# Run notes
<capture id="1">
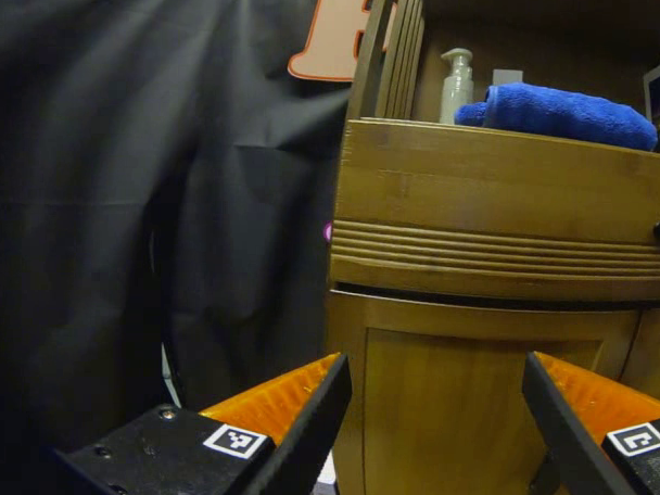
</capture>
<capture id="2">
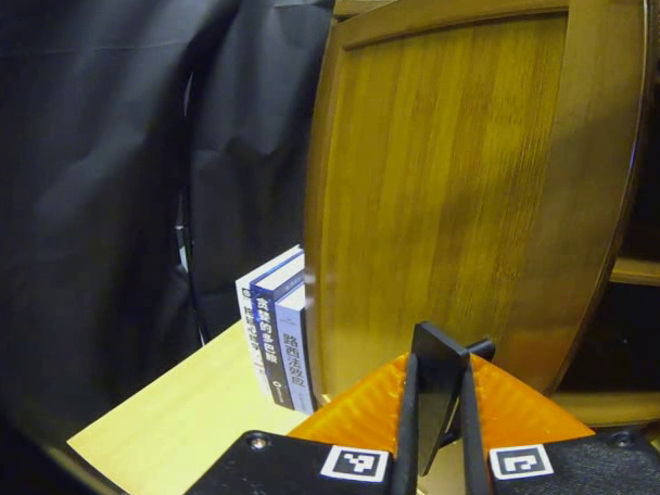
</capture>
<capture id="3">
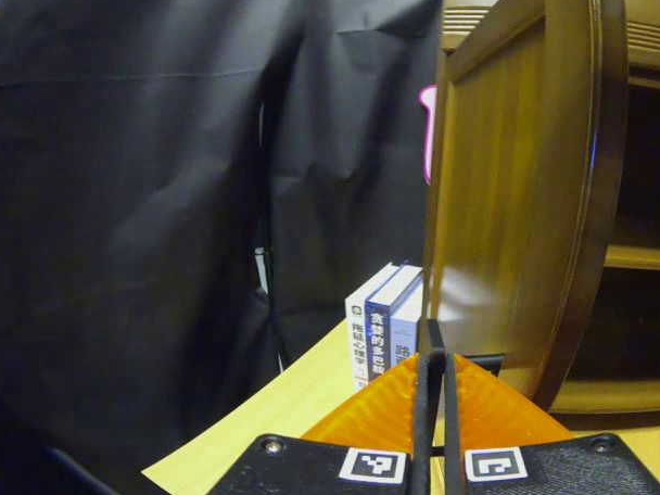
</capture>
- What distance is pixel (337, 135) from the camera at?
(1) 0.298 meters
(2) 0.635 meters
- (2) 0.635 meters
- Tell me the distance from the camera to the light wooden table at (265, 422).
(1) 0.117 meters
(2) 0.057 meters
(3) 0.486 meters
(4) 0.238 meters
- (3) 0.486 meters
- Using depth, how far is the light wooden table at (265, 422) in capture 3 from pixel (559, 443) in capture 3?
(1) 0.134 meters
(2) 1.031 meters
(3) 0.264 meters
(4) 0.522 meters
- (4) 0.522 meters
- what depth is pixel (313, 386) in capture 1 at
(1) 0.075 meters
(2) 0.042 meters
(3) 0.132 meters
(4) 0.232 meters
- (3) 0.132 meters
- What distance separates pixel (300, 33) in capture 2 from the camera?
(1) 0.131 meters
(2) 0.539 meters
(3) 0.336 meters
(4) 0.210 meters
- (2) 0.539 meters
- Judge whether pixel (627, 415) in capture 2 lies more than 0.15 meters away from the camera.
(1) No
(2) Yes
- (2) Yes
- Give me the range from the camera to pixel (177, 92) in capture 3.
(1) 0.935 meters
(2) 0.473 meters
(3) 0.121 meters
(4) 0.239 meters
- (2) 0.473 meters
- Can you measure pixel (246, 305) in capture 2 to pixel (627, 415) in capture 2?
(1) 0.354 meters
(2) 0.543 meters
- (2) 0.543 meters
